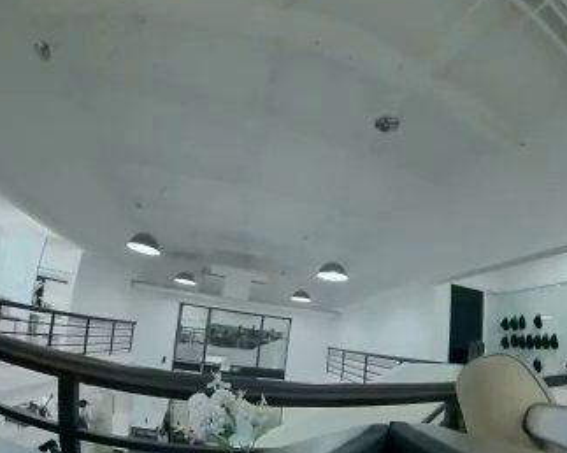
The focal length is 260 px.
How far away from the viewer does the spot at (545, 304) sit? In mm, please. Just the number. 2667
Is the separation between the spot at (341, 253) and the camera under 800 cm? Yes.
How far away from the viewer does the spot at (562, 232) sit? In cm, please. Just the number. 156.3
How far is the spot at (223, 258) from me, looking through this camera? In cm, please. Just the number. 652.6
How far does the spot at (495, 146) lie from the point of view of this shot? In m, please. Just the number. 2.467
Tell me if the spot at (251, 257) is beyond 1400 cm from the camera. No.
